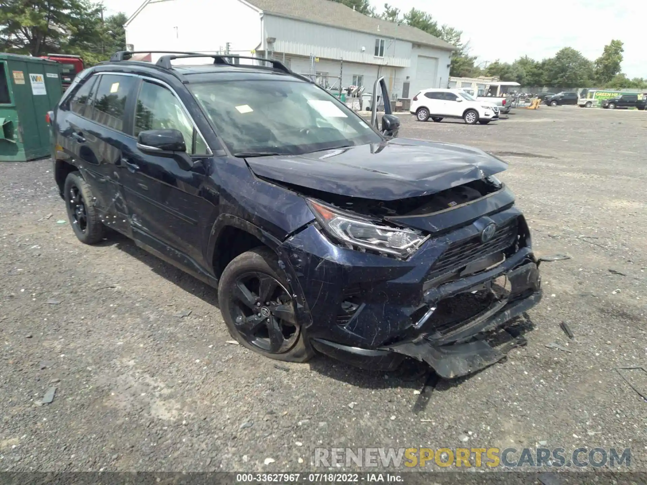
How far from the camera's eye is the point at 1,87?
9.25 meters

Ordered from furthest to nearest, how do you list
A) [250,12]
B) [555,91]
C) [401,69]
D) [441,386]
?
[555,91] > [401,69] > [250,12] > [441,386]

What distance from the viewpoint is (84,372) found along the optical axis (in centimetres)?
298

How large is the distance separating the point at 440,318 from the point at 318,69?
36.7 m

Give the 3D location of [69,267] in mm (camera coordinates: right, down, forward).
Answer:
(-2507, 251, 4574)

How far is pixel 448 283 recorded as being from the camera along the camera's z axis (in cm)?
265

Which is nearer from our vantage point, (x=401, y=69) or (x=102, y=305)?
(x=102, y=305)

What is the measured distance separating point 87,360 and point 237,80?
238cm

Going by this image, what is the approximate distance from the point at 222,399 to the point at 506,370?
1.80m

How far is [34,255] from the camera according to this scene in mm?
4852

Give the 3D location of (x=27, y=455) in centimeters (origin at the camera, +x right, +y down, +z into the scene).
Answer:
(-149, 107, 233)

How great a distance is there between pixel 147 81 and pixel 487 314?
3215mm

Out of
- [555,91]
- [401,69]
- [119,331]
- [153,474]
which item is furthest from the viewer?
[555,91]

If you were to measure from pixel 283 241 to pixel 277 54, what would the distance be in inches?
1292

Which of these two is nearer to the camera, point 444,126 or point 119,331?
point 119,331

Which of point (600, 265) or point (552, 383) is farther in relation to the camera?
point (600, 265)

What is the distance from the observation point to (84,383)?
2875mm

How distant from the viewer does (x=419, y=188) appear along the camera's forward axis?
8.21ft

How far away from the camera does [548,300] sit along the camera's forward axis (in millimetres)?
3941

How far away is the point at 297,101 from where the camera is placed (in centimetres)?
394

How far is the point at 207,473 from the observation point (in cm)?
224

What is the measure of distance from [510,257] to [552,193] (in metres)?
5.54

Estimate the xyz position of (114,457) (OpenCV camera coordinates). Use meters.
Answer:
(-1.05, 1.08, 2.33)
